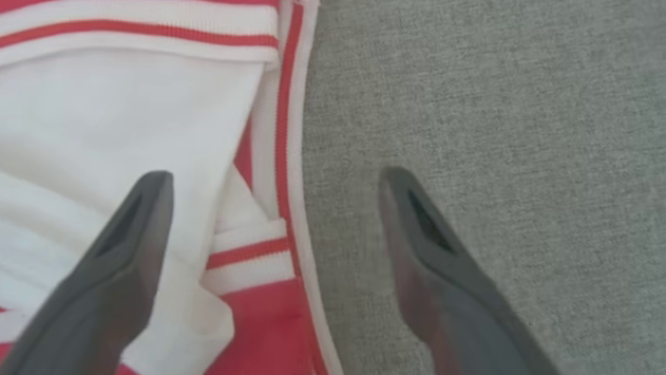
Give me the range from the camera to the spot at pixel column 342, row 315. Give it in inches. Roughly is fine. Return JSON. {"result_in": 6}
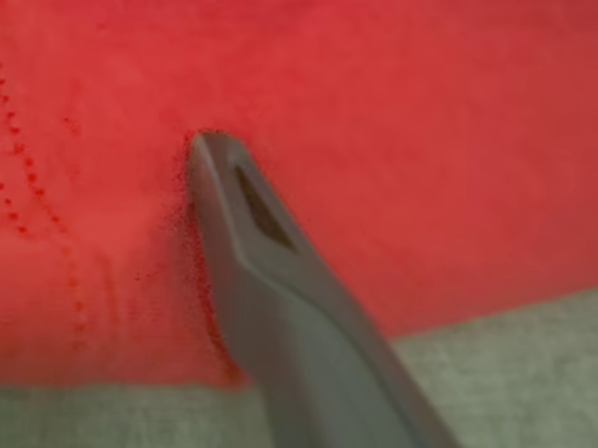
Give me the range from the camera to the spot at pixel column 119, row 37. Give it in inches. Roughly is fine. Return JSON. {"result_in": 4}
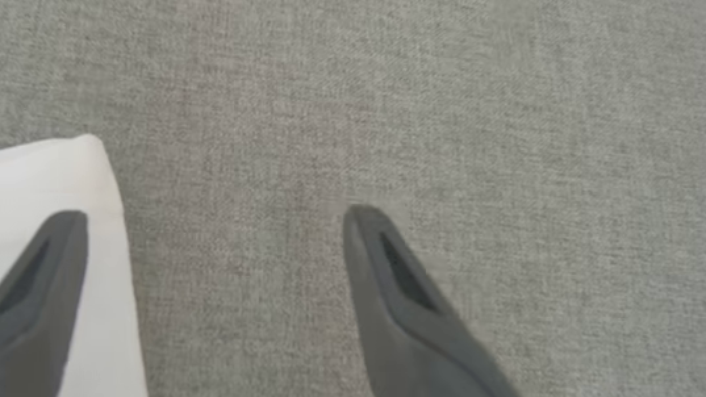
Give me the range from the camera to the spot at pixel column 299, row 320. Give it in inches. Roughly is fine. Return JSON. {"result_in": 6}
